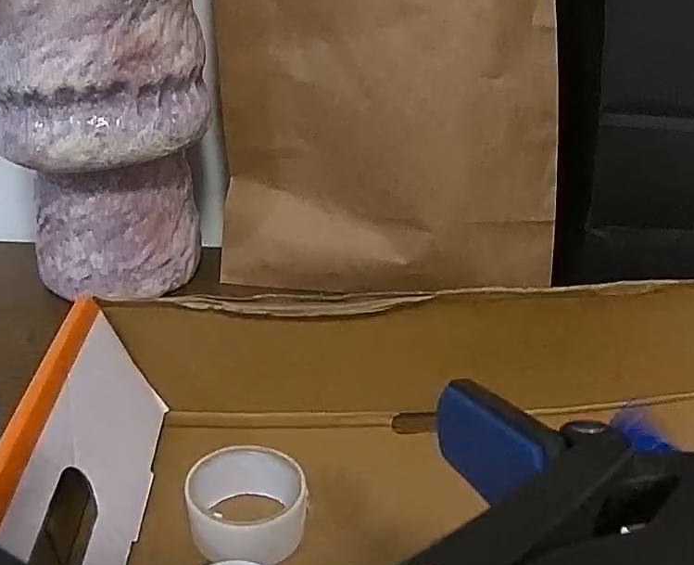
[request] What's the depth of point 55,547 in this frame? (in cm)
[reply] 19.1 centimetres.
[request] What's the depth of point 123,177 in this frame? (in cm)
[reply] 36.7 centimetres.
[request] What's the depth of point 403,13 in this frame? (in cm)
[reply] 35.9 centimetres.
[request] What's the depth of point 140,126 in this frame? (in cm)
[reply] 34.1 centimetres.
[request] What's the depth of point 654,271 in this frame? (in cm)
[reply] 36.9 centimetres.
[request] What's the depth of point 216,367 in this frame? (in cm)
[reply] 29.5 centimetres.
